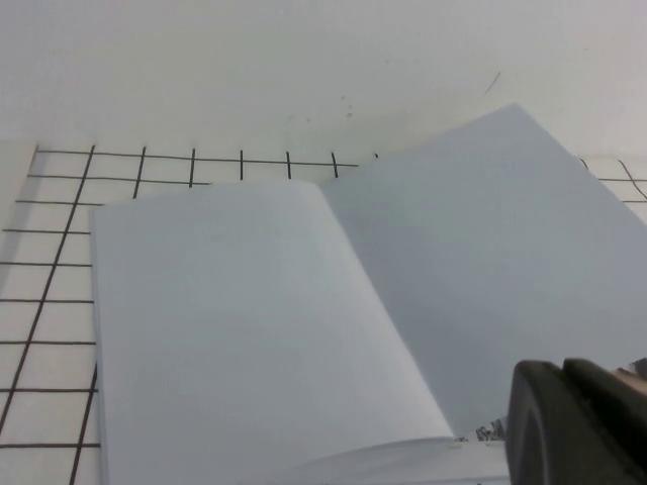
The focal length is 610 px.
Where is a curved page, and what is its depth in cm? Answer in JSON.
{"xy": [255, 358], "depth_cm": 44.4}
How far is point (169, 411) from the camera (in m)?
0.40
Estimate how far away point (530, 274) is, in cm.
51.1
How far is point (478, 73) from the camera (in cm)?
61.6
